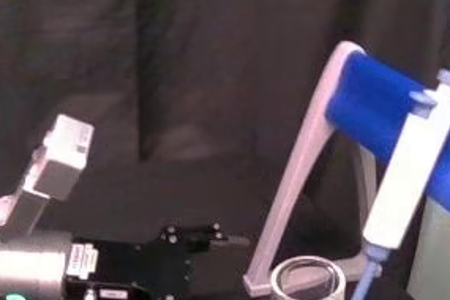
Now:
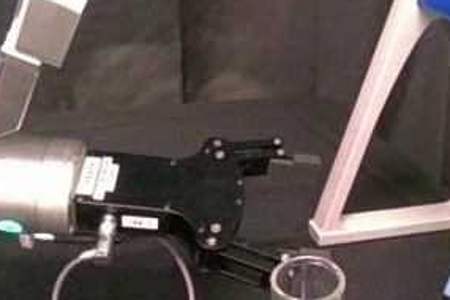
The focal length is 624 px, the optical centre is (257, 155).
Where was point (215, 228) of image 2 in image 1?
[169, 299]
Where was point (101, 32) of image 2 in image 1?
[69, 102]
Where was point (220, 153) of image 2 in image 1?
[173, 238]
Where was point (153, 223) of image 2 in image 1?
[124, 294]
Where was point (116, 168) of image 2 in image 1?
[95, 253]
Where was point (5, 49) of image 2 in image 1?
[25, 188]
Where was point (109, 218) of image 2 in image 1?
[91, 292]
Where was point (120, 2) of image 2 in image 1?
[87, 79]
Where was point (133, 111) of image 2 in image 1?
[97, 169]
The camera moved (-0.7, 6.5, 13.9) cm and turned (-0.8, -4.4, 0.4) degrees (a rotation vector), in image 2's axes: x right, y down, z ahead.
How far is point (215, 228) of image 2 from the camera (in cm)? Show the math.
Match in image 1: (169, 299)
Lens distortion: small
Without the rotation = (169, 299) rotated by (0.8, 4.4, -0.4) degrees = (219, 289)
Parallax in y = 289 − 228 = 61 px
Pixels from centre = 289 − 155 = 134 px
Depth = (focal length × move down − pixels from centre × move ahead) / parallax = (624 × 6.5 − 134 × 13.9) / 61 = (4056 − 1862.6) / 61 = 2193.4 / 61 = 36.0 cm
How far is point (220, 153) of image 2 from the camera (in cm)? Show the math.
Match in image 1: (173, 238)
Lens distortion: small
Without the rotation = (173, 238) rotated by (0.8, 4.4, -0.4) degrees = (222, 229)
Parallax in y = 229 − 153 = 76 px
Pixels from centre = 229 − 155 = 74 px
Depth = (focal length × move down − pixels from centre × move ahead) / parallax = (624 × 6.5 − 74 × 13.9) / 76 = (4056 − 1028.6) / 76 = 3027.4 / 76 = 39.8 cm
